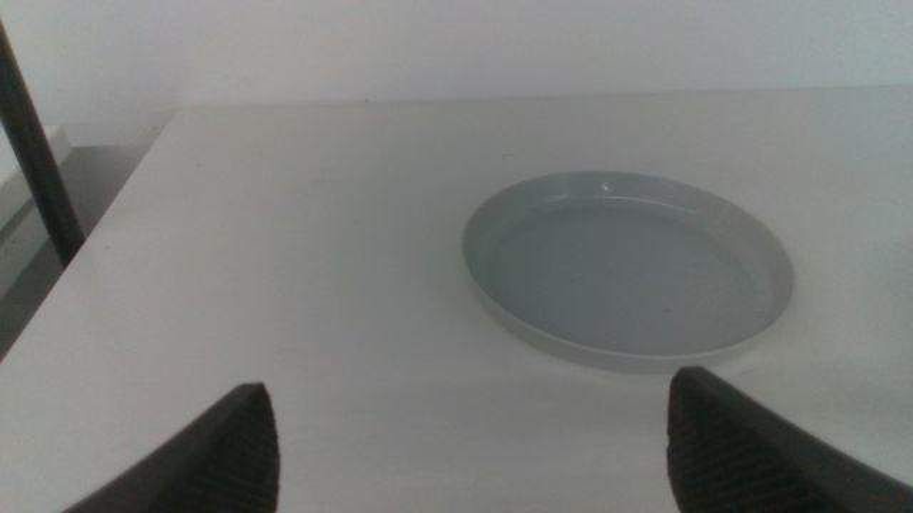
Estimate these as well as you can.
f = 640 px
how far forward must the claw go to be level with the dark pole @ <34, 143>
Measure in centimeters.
About 27.9 cm.
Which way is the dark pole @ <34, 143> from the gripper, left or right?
I'm going with left.
